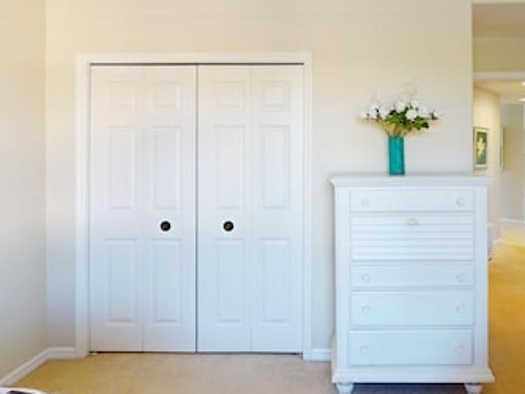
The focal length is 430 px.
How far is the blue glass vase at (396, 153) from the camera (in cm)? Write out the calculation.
Edges: (395, 135), (397, 175)
True size ~ 25.3 cm
Size in the image = sqrt((397 - 395)**2 + (175 - 135)**2) = 40 px
Distance from the camera = focal length * true size / size in the image = 430 * 25.3 / 40 = 272.0 cm
